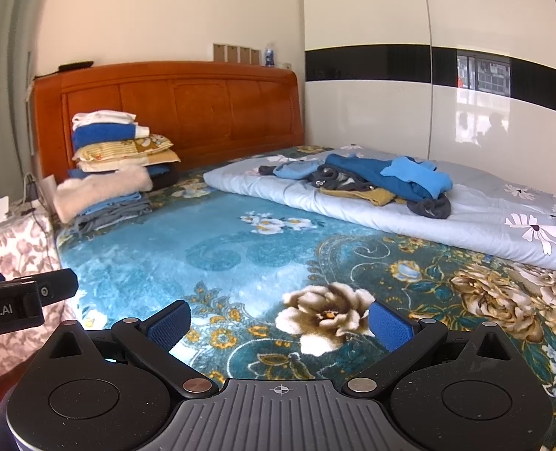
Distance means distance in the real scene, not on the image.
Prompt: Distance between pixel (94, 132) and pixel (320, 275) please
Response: 958 millimeters

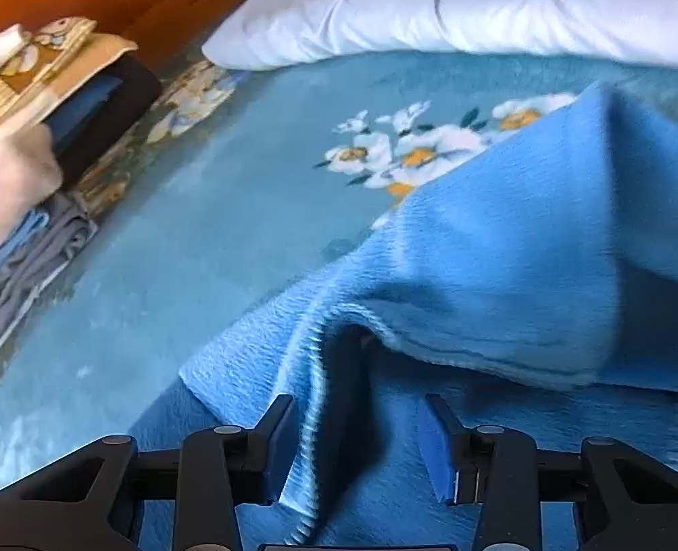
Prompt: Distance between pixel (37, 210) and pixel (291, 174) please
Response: 325 millimeters

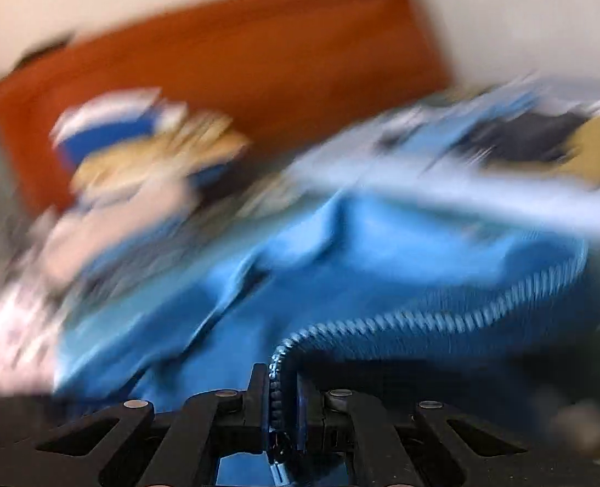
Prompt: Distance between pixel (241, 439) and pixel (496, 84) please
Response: 1898 millimeters

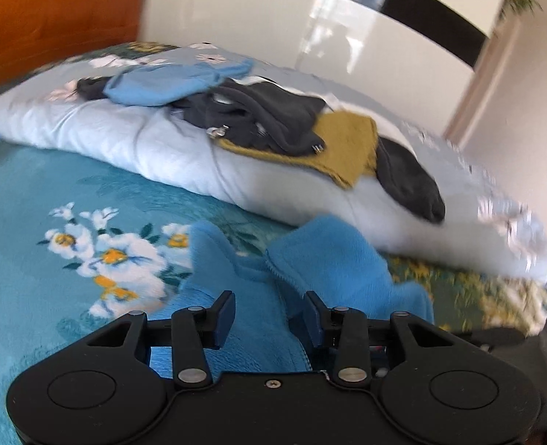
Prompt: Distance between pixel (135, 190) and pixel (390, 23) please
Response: 1621 millimeters

